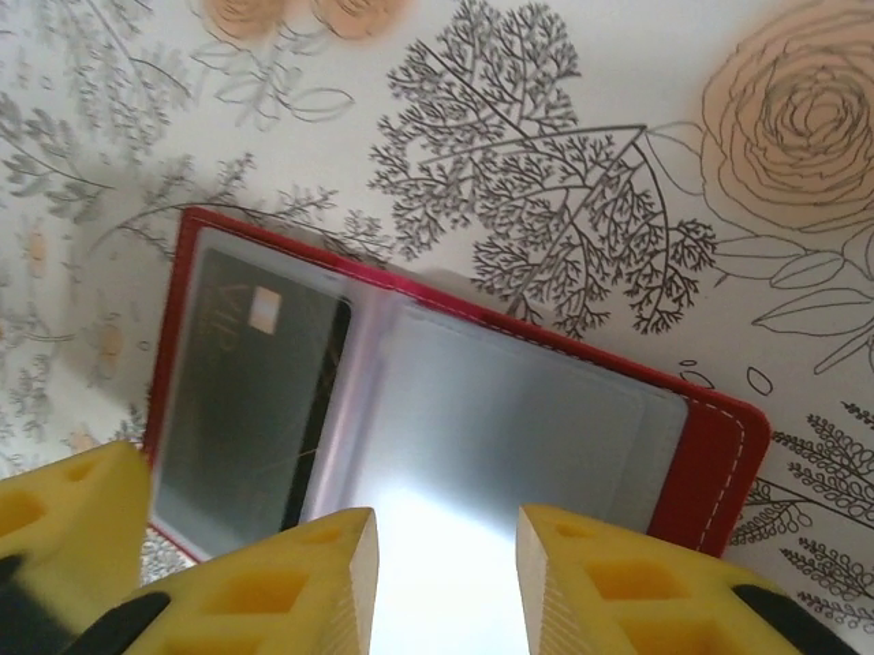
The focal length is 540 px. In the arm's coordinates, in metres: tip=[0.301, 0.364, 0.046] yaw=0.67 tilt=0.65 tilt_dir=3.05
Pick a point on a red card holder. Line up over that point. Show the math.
Red card holder: at (727, 433)
Spot straight below the gripper: (508, 485)
Gap right in the image ≈ 0.044 m
Gap up in the image ≈ 0.015 m
Image right, in the arm's axes = (cos(yaw), sin(yaw)) = (cos(0.67), sin(0.67)) = (0.784, 0.621)
Image up, in the arm's axes = (-sin(yaw), cos(yaw)) = (-0.621, 0.784)
Move = gap right × image right + gap up × image up = 0.044 × (0.784, 0.621) + 0.015 × (-0.621, 0.784) = (0.025, 0.039) m
New position = tip + move = (0.301, 0.364) + (0.025, 0.039) = (0.326, 0.403) m
Length of the move = √(0.025² + 0.039²) = 0.046 m
Already lined up (within 0.02 m)? 0.046 ≥ 0.02, so no
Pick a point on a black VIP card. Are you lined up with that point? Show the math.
Black VIP card: at (265, 340)
Spot straight below the gripper: (508, 485)
Gap right in the image ≈ -0.072 m
Gap up in the image ≈ 0.033 m
Image right, in the arm's axes = (cos(yaw), sin(yaw)) = (cos(0.67), sin(0.67)) = (0.784, 0.621)
Image up, in the arm's axes = (-sin(yaw), cos(yaw)) = (-0.621, 0.784)
Move = gap right × image right + gap up × image up = -0.072 × (0.784, 0.621) + 0.033 × (-0.621, 0.784) = (-0.077, -0.019) m
New position = tip + move = (0.301, 0.364) + (-0.077, -0.019) = (0.224, 0.345) m
Length of the move = √((-0.077)² + (-0.019)²) = 0.079 m
Lined up (within 0.02 m)? 0.079 ≥ 0.02, so no
